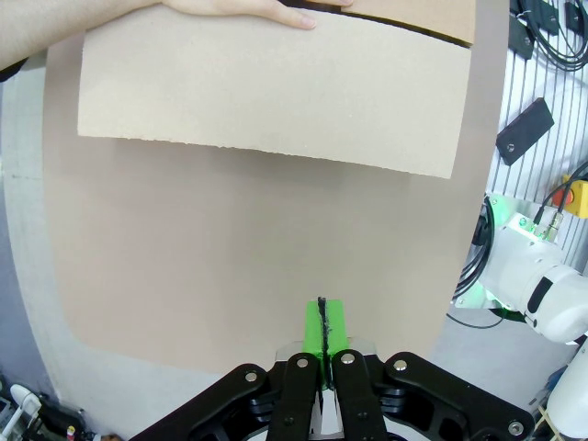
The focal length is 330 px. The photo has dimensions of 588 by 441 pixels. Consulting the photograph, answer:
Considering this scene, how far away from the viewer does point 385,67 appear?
0.24 m

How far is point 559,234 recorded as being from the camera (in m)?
0.57

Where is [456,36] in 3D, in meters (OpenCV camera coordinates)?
(0.144, -0.165, 0.235)

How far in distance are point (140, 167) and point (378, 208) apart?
0.29 m

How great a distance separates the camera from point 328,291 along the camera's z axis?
0.43 m

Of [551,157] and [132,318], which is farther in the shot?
[551,157]

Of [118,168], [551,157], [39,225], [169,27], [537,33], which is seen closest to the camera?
[169,27]

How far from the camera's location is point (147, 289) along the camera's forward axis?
42.5 centimetres

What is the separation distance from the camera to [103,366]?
156.2cm

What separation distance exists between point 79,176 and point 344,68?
1.144 ft

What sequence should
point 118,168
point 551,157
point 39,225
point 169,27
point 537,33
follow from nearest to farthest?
point 169,27 < point 118,168 < point 537,33 < point 551,157 < point 39,225

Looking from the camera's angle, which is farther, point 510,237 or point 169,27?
point 510,237

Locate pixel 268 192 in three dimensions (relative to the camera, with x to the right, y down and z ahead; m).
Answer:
(-0.027, -0.036, 0.384)

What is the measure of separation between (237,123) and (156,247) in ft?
0.75

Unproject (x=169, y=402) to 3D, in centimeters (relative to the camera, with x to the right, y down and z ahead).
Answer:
(-71.3, 104.1, 165.1)

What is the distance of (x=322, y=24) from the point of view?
0.734ft

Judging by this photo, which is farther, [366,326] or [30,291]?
[30,291]

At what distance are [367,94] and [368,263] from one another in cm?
23.5

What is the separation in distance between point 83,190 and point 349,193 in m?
0.34

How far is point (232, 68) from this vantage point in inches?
9.28

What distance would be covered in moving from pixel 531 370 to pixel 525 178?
1.88 m

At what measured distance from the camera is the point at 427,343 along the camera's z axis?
47.1cm

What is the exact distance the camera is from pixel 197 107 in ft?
0.81
